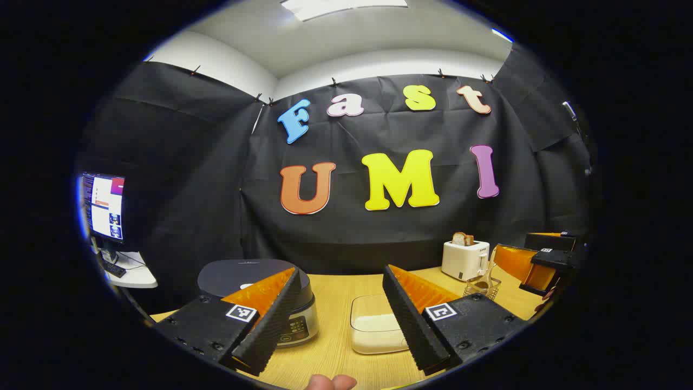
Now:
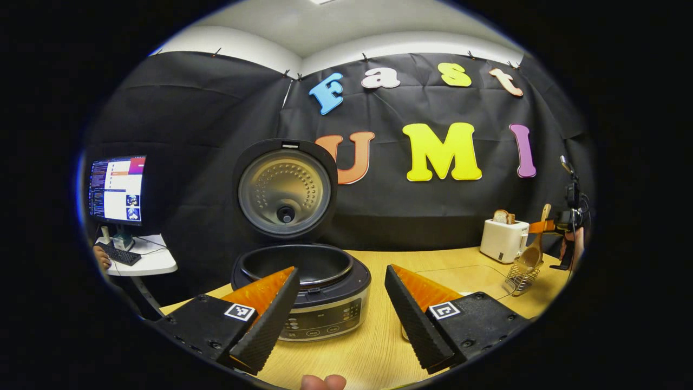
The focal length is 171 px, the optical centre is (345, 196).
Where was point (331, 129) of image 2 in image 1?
[295, 159]
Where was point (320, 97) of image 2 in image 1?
[288, 125]
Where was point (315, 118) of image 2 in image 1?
[282, 147]
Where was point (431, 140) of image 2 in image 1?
[389, 170]
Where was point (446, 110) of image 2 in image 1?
[407, 137]
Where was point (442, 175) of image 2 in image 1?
[399, 204]
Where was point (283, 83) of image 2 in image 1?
[255, 108]
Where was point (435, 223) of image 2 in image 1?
[394, 249]
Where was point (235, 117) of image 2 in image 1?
[207, 142]
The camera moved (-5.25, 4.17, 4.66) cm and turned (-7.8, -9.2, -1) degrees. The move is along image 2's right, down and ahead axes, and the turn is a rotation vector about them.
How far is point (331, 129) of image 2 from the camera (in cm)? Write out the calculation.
In image 1: (295, 159)
Lens distortion: too large to triangulate
Estimated depth ~ 85.5 cm
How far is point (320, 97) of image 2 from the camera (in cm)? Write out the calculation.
In image 1: (288, 125)
Lens distortion: too large to triangulate
Estimated depth ~ 90.1 cm
